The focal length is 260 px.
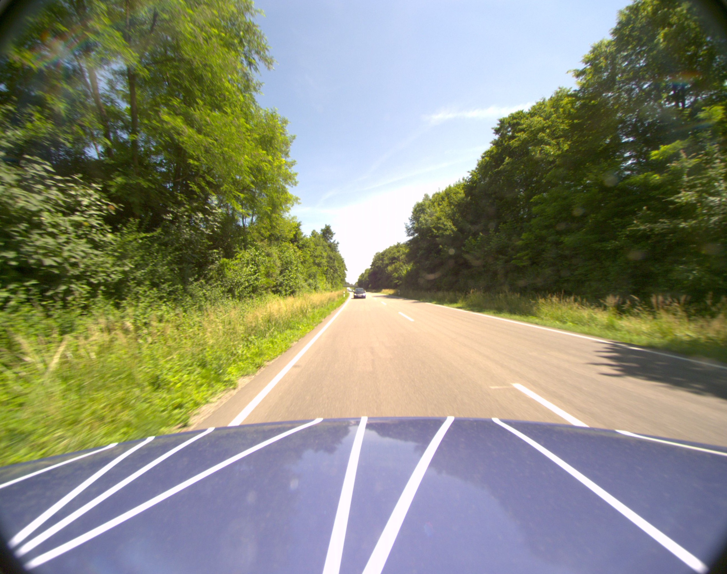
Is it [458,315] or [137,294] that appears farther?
[458,315]

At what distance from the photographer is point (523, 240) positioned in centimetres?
2036

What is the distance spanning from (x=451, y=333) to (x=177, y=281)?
30.6ft

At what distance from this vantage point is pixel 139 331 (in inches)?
237

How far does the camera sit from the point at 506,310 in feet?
46.3

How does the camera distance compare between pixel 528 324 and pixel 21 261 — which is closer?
pixel 21 261

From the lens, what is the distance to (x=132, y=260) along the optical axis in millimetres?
6612

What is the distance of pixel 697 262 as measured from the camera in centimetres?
882

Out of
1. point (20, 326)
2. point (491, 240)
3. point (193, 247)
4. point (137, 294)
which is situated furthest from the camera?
point (491, 240)

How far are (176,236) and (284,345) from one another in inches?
195

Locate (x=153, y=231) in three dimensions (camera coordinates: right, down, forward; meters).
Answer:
(-7.27, -2.00, 8.79)

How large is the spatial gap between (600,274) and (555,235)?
499 centimetres

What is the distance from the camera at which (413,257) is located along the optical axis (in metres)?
45.3

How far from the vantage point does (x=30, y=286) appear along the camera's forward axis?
4983 mm

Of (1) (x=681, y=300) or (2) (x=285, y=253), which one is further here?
(2) (x=285, y=253)

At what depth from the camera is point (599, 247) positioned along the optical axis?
12.4 meters

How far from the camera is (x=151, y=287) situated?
7.12m

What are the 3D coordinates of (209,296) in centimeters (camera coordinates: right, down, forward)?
(-607, 27, 995)

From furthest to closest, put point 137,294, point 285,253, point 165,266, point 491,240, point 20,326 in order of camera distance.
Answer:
1. point 491,240
2. point 285,253
3. point 165,266
4. point 137,294
5. point 20,326

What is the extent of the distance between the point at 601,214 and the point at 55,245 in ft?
73.8

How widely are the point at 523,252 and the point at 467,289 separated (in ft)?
30.6

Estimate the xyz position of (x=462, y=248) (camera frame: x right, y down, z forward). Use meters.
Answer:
(11.07, -4.66, 28.87)

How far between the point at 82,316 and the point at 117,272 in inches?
46.9
